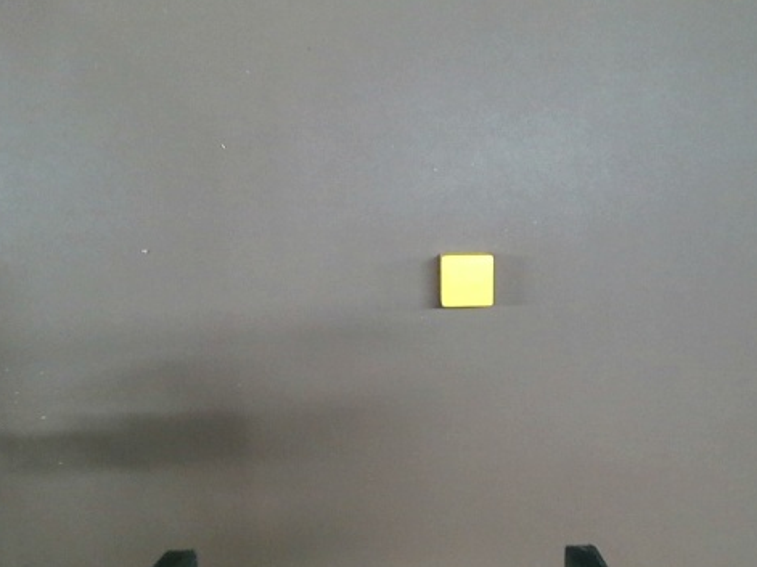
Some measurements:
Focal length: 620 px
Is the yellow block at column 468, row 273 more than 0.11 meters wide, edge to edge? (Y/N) N.
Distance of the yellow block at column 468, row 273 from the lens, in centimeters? 63.3
